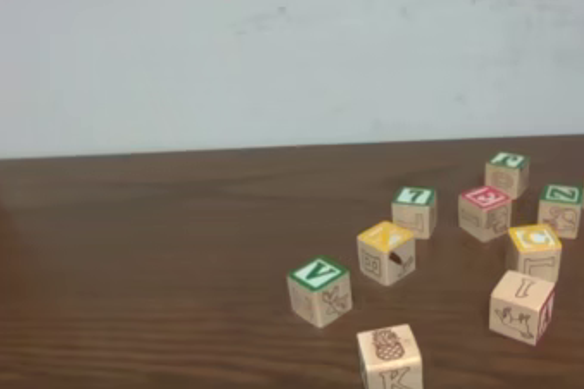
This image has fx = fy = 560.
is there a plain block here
Yes
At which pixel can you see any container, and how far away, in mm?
The camera can't see the container from here.
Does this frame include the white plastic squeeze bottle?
No
